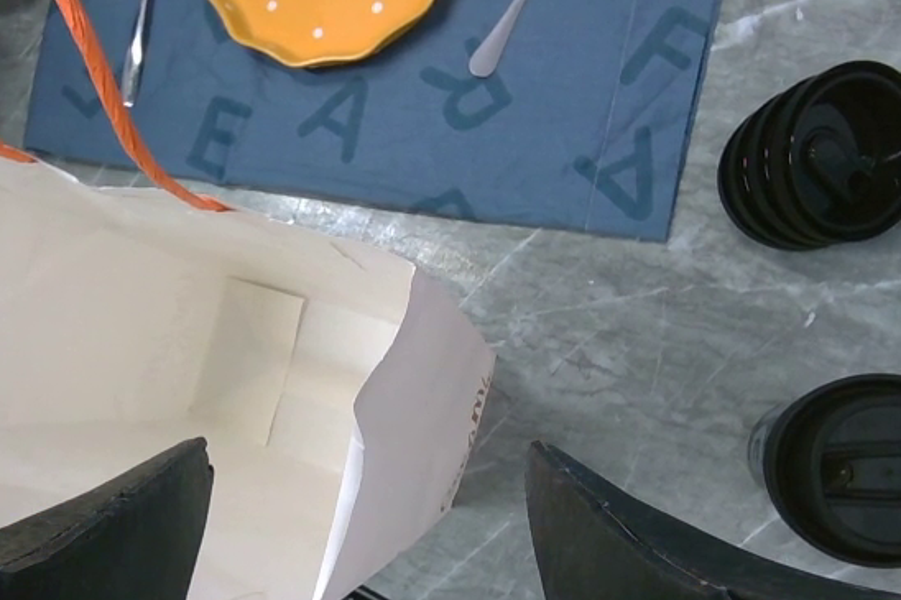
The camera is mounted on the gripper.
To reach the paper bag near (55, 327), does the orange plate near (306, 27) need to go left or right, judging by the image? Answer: left
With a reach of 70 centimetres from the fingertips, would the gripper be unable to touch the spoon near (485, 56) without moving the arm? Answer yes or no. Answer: no
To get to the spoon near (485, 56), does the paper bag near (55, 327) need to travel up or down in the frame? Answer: up
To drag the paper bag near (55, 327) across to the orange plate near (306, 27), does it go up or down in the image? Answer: up
